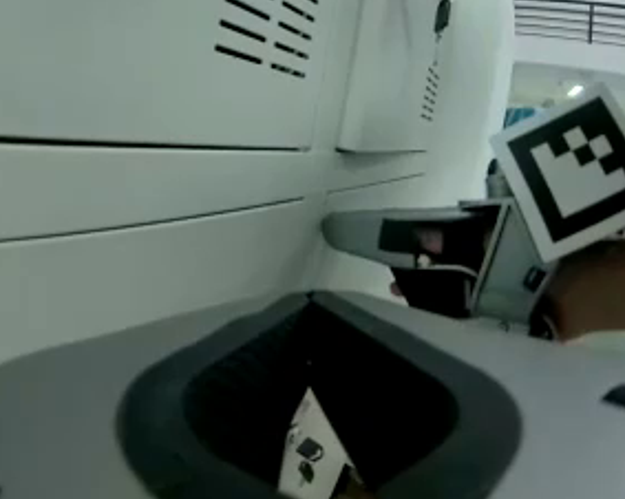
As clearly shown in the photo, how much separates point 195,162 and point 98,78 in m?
0.054

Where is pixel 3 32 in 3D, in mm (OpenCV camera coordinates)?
(-86, -51, 56)

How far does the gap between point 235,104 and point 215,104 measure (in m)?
0.012

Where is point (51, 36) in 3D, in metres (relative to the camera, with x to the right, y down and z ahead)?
(-0.078, -0.056, 0.067)

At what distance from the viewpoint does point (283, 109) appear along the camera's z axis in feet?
0.540

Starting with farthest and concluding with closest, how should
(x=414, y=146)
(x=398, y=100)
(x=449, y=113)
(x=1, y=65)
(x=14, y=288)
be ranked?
(x=449, y=113)
(x=414, y=146)
(x=398, y=100)
(x=14, y=288)
(x=1, y=65)

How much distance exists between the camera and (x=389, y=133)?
278 millimetres

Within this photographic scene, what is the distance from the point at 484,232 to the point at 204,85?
15.1 centimetres

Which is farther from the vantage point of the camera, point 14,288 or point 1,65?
point 14,288

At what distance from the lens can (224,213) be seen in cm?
15.9

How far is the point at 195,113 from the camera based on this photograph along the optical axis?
0.122 meters

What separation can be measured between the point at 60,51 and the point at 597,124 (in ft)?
0.713

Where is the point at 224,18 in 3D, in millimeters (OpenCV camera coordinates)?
(-37, -93, 111)

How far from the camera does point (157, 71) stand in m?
0.101

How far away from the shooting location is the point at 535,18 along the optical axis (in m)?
4.249

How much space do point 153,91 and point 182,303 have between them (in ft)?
0.326

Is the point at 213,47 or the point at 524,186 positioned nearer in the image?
the point at 213,47

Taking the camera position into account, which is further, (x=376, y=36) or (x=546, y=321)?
(x=376, y=36)

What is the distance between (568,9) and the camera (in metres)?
3.921

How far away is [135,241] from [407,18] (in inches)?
10.39

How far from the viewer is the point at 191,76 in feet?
0.368

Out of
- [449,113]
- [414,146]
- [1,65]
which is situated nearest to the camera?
[1,65]

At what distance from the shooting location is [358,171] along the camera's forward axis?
26.6cm
